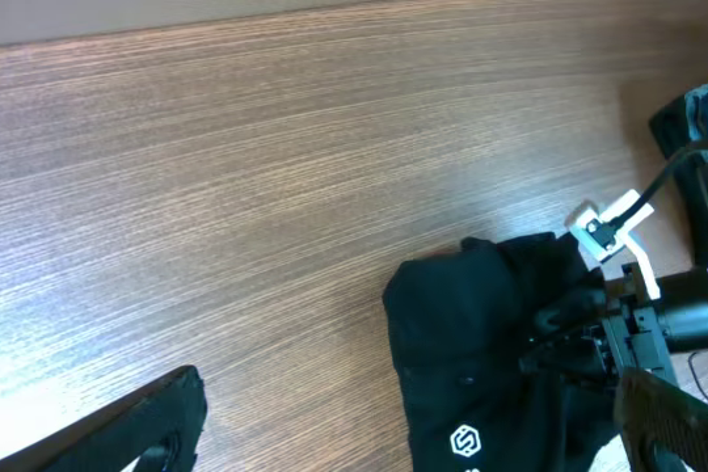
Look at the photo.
[INFO] delta to the white printed logo @ (467, 445) (gripper frame): 43 mm to the right, then 223 mm down, then 158 mm forward
[INFO] lateral correction for the black garment @ (463, 296): Right
[INFO] the black garment @ (463, 296) depth estimate: 340 mm
